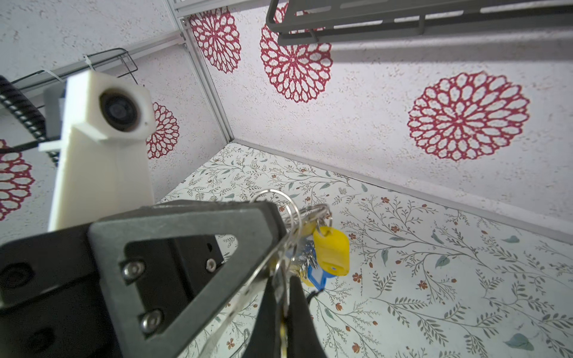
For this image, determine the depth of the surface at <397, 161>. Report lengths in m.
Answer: 0.505 meters
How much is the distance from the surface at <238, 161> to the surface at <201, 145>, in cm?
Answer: 19.6 centimeters
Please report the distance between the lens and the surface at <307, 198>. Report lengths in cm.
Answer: 53.3 centimeters
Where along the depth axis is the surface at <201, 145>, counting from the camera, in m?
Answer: 0.796 meters
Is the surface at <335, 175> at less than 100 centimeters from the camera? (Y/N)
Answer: Y
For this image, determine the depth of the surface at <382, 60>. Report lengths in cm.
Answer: 39.5 centimeters
